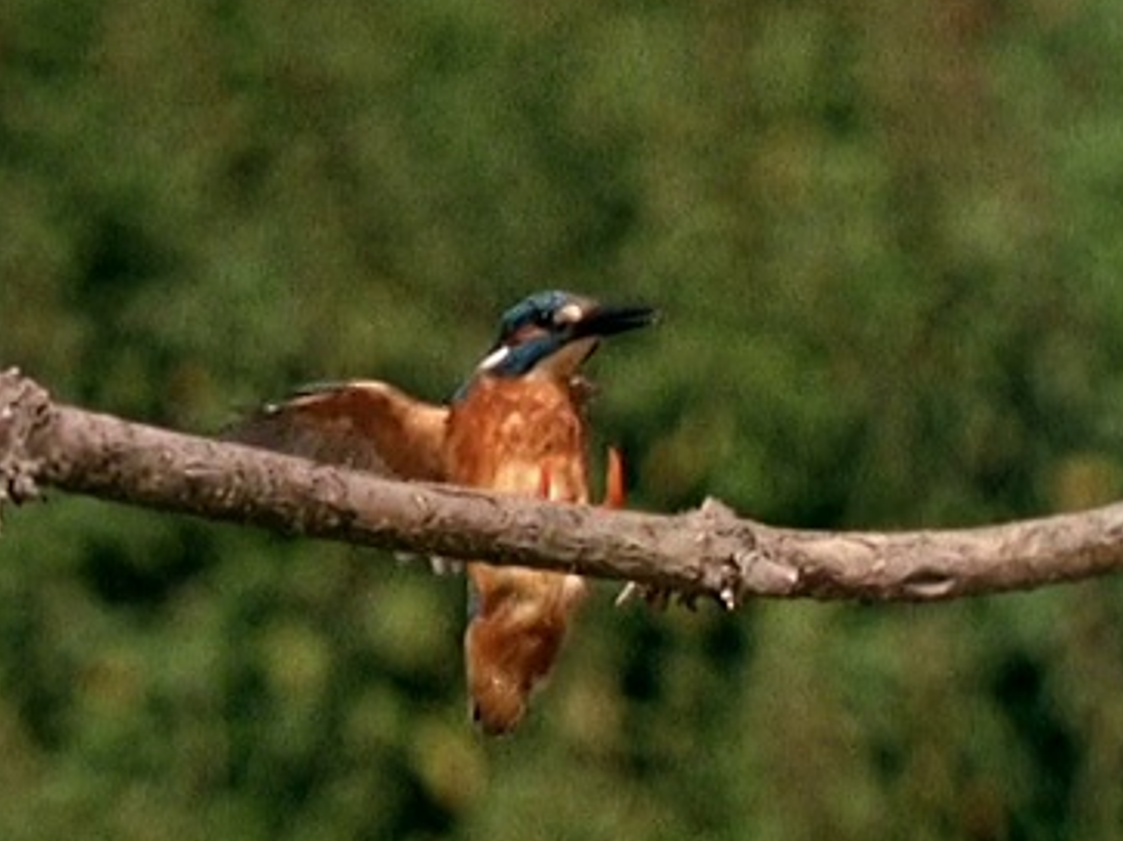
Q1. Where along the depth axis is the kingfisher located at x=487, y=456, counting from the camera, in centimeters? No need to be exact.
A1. I'd say 156 cm.

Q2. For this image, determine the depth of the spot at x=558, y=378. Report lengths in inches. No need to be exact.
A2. 63 in from the camera.

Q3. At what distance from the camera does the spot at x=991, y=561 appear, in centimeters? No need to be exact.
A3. I'd say 175 cm.

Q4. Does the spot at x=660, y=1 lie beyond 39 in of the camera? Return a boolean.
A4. true

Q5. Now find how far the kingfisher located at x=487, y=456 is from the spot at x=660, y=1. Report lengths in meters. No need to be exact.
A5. I get 0.59 m.

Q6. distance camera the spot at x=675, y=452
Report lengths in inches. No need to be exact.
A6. 80 in or so.

